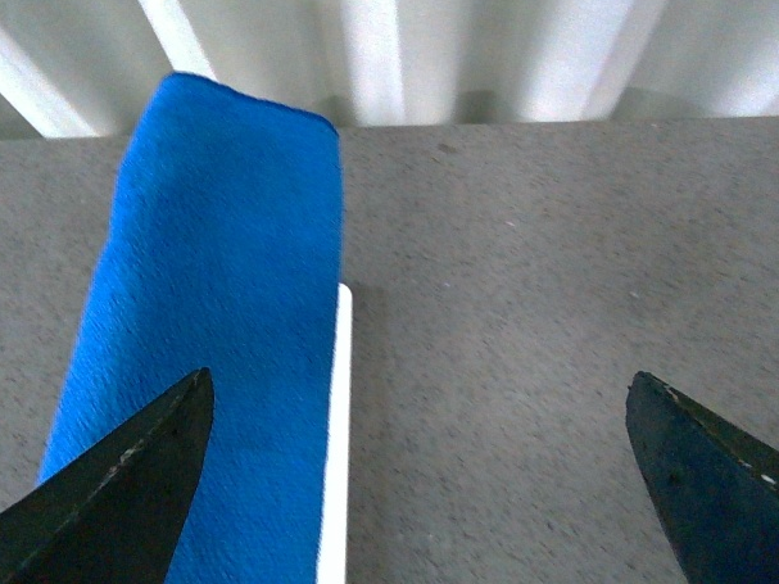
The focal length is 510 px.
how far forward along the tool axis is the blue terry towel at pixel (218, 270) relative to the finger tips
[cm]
Around 12.1 centimeters forward.
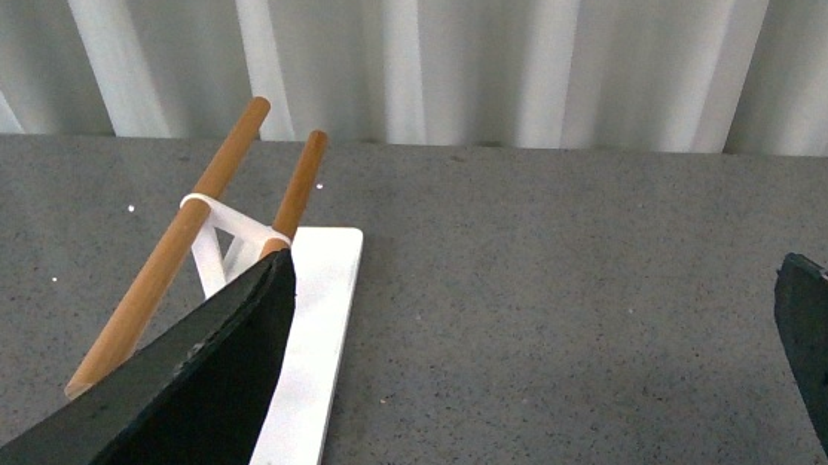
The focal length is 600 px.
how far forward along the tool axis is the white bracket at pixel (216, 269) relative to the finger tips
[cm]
Around 20.1 centimeters forward.
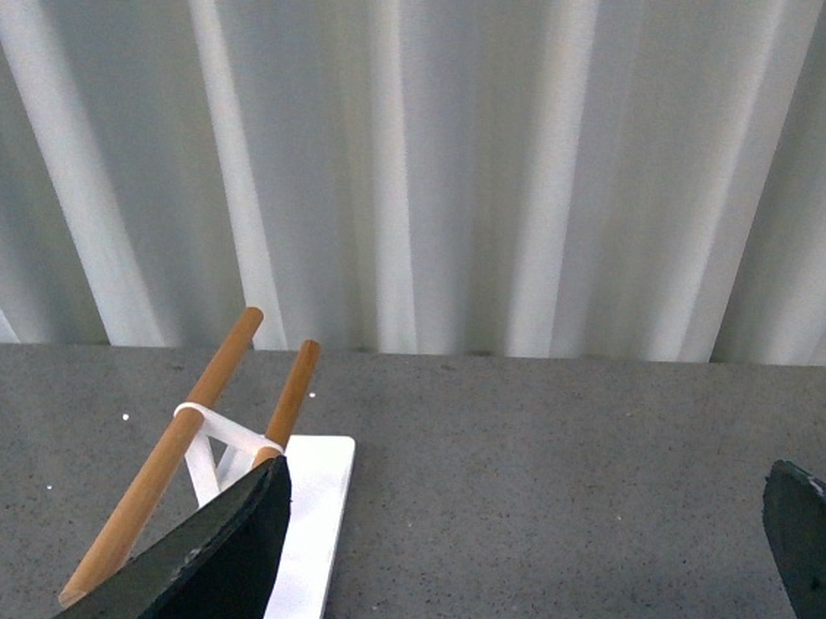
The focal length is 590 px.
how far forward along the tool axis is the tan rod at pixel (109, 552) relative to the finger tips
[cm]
Around 9.8 centimeters forward.
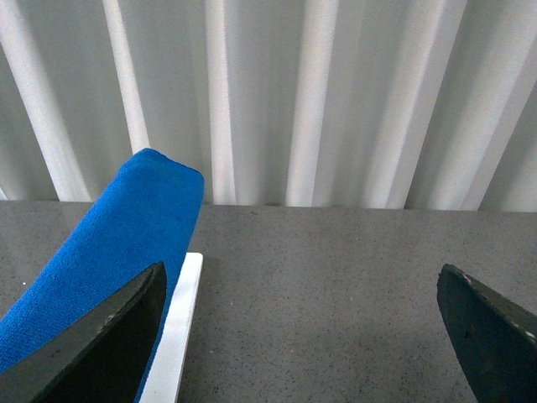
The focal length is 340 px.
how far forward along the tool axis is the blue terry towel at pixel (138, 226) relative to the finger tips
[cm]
Around 19.2 centimeters forward.
